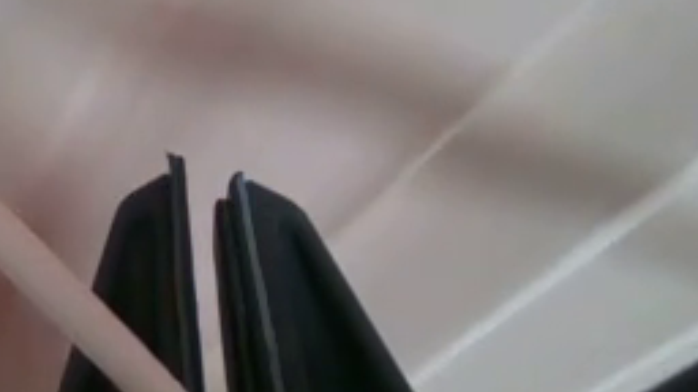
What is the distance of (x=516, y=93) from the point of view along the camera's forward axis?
0.469m

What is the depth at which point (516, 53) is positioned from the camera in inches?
17.46

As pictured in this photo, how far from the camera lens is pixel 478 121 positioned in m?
0.480

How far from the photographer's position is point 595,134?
50.6 cm

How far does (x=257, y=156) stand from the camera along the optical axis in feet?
1.507

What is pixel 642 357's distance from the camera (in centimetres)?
69.9

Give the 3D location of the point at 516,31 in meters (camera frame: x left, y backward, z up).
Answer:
(-0.072, -0.430, 0.074)

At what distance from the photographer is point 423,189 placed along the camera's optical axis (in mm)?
512

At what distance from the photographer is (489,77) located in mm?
455

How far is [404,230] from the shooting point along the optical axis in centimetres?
53.7
